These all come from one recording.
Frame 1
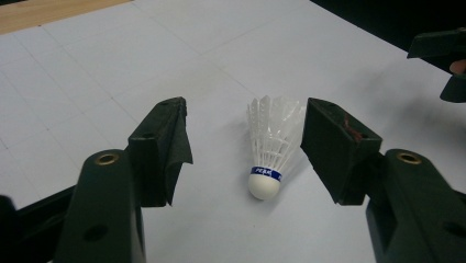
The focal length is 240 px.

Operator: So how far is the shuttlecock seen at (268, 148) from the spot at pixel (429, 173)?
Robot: About 13.1 cm.
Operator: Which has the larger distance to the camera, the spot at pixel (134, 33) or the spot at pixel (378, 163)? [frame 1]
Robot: The spot at pixel (134, 33).
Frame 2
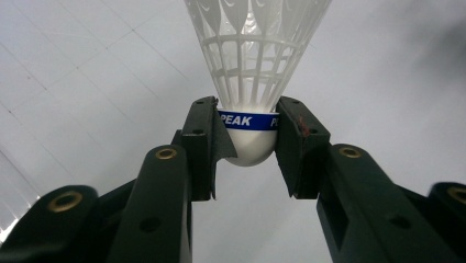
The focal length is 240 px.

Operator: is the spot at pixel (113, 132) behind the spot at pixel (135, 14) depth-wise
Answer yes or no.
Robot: No.
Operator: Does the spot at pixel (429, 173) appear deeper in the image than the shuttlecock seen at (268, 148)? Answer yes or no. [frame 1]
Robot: No.
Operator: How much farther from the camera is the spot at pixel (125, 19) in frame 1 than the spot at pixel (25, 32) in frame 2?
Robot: 11.2 cm.
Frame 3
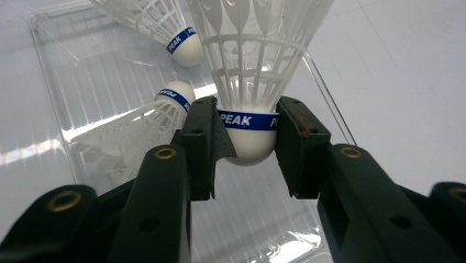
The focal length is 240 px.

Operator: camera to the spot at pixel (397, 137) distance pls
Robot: About 21.0 cm.
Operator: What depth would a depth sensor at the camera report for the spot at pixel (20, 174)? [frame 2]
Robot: About 17.3 cm.
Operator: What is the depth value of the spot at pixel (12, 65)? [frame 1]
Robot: About 23.9 cm.
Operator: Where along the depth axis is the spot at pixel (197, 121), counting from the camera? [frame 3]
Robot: About 9.0 cm.
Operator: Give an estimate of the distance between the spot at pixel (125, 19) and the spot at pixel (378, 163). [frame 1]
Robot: About 34.9 cm.
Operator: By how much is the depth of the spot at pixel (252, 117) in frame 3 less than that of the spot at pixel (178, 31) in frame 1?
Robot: 22.9 cm.
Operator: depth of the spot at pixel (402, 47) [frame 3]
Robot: About 23.4 cm.
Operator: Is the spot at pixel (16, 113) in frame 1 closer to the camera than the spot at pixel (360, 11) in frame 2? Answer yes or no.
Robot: Yes.
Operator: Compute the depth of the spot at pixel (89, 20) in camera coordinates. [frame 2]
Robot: About 21.9 cm.
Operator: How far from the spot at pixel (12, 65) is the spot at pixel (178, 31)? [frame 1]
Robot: About 18.4 cm.
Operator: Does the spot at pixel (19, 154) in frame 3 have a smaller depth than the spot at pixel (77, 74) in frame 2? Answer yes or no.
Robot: Yes.
